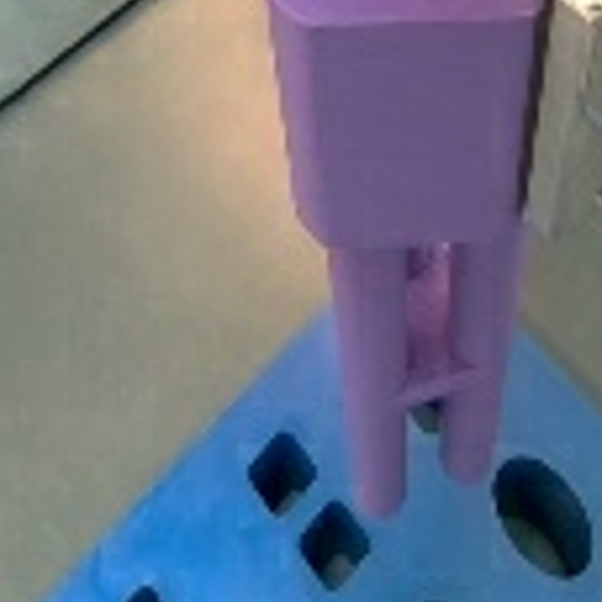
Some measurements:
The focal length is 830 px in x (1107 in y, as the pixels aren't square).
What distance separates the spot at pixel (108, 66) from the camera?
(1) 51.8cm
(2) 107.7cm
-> (1) 51.8cm
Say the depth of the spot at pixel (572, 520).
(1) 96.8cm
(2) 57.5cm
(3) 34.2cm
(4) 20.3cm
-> (3) 34.2cm
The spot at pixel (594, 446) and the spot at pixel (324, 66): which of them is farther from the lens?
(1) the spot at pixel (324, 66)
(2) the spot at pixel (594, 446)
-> (2) the spot at pixel (594, 446)
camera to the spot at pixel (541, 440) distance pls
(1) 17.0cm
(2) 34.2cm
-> (2) 34.2cm
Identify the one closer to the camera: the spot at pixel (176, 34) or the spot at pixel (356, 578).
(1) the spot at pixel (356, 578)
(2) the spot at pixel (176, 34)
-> (1) the spot at pixel (356, 578)
